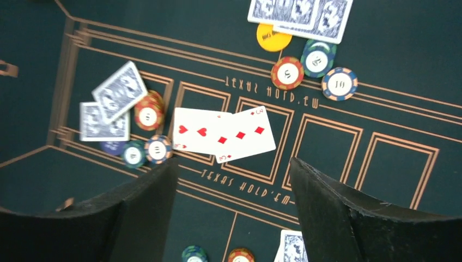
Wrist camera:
Query: Turn the photo upside down with a half-turn. Is the yellow button @ column 273, row 40 then to the left or right of the card @ column 122, row 90?
Result: left
Query: If a visual-servo error is the yellow button @ column 273, row 40's pixel position minus the card @ column 122, row 90's, does the x part of that error point left or right?
Result: right
Query: In pixel coordinates where y counts downward from the top row, which of the card @ column 122, row 90 or the yellow button @ column 273, row 40 has the smaller y value?
Result: the yellow button
Query: Rotate the picture 90 degrees clockwise: which edge, top or bottom, is the blue chip @ column 111, row 147 now closer to?
Result: top
